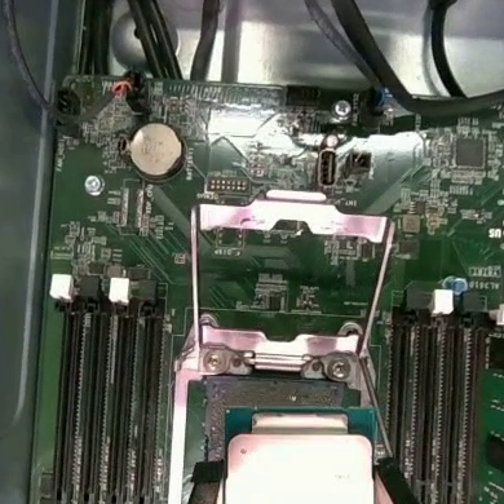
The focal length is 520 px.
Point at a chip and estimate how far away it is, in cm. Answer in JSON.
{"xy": [496, 452], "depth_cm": 17.9}
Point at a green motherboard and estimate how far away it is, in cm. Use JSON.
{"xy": [480, 301], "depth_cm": 18.3}
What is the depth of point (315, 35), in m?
0.217
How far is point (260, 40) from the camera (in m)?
0.218
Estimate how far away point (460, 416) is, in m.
0.193
